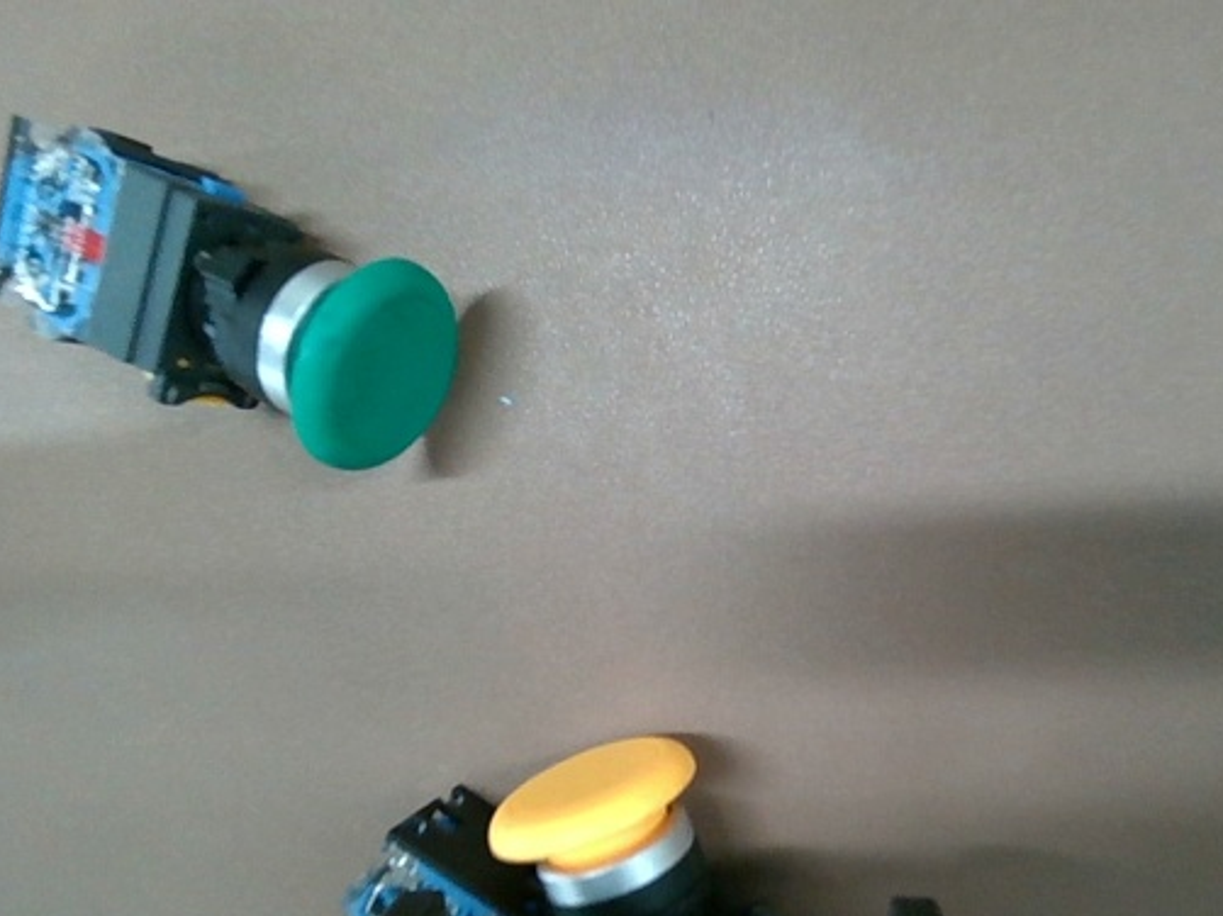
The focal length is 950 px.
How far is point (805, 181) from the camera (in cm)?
16.4
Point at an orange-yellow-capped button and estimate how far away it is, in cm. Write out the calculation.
Pixel: (593, 805)
Edges: (494, 854), (696, 761)
Apparent size = √((696 − 494)² + (854 − 761)²) = 222 px
Physical size ≈ 3.7 cm
Distance from the camera = focal length × physical size / apparent size = 950 × 3.7 / 222 = 15.8 cm
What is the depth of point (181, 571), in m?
0.204
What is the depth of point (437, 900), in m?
0.150
